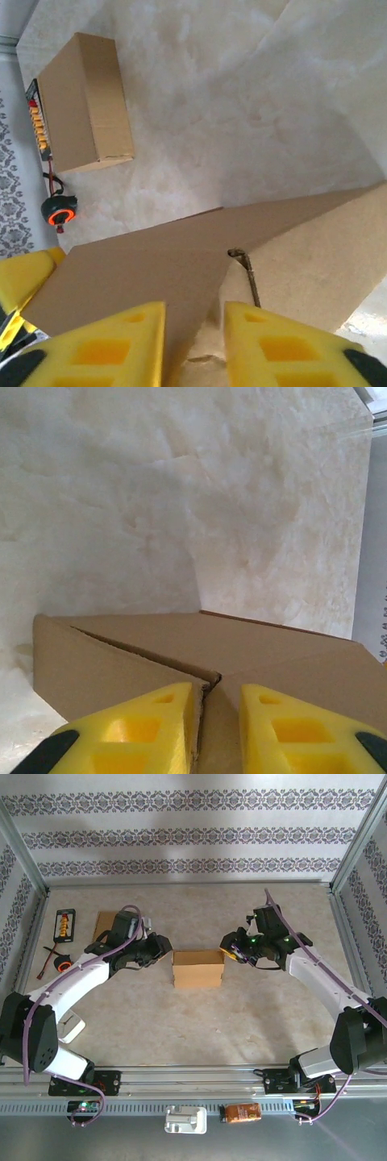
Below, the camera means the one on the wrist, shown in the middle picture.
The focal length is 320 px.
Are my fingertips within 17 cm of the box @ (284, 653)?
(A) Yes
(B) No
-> (A) Yes
